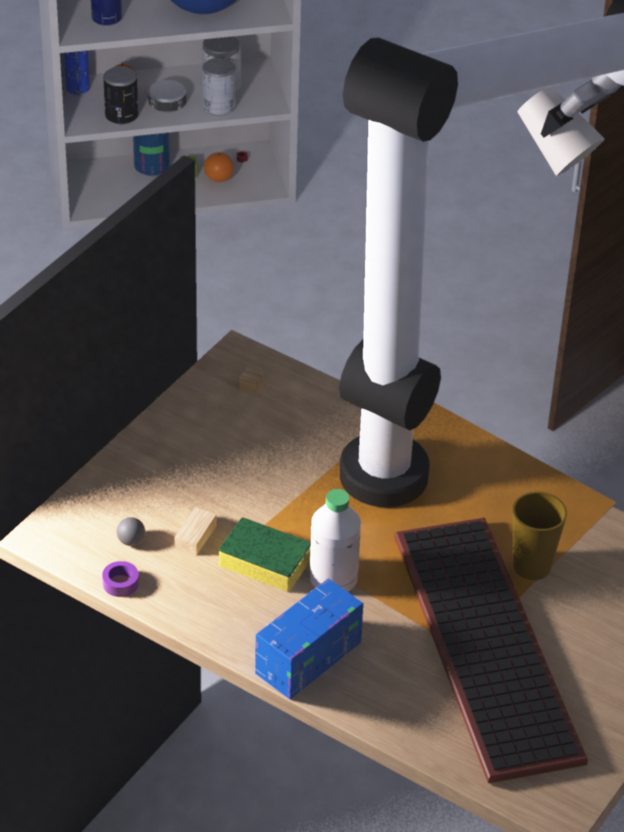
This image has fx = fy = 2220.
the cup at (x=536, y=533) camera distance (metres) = 2.93
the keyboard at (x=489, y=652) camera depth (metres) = 2.89
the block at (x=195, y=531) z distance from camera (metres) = 3.03
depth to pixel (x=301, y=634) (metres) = 2.82
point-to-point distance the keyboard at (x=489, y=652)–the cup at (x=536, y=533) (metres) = 0.17
